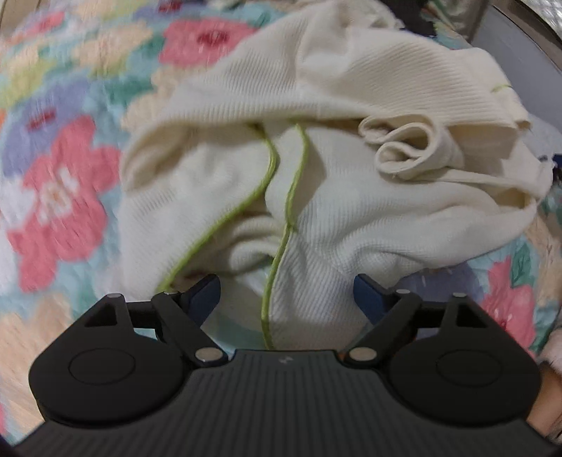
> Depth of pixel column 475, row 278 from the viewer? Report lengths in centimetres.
18 cm
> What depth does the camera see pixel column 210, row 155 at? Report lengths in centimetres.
15 cm
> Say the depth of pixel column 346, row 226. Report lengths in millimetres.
138 mm
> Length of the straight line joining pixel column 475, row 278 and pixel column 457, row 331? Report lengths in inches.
7 in
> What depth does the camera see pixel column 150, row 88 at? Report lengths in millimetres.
238 mm
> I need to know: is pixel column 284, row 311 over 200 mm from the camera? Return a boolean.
false
